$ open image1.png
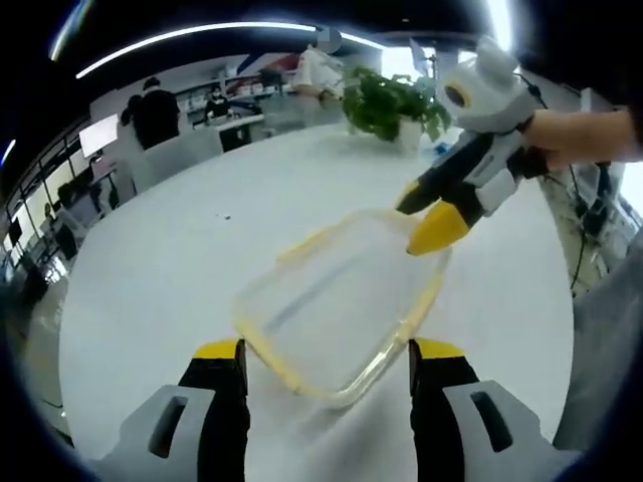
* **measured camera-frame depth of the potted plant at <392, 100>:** 0.49 metres
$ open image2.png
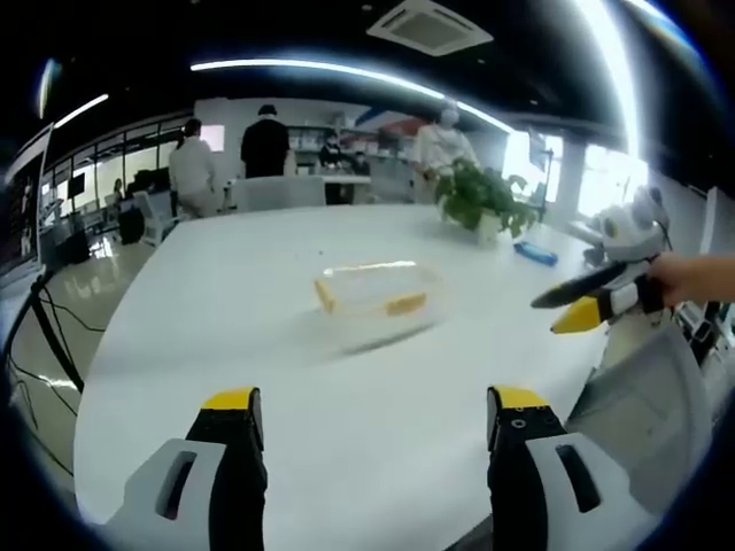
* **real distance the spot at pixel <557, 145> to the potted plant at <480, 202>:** 4.67 metres
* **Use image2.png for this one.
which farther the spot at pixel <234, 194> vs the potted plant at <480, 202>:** The spot at pixel <234, 194>
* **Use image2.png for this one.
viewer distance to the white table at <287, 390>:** 0.24 metres
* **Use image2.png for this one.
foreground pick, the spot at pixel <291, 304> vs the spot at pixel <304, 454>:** The spot at pixel <304, 454>
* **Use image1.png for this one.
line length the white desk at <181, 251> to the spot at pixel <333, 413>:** 0.33 metres
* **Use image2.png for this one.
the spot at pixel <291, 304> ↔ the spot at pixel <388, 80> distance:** 4.32 metres
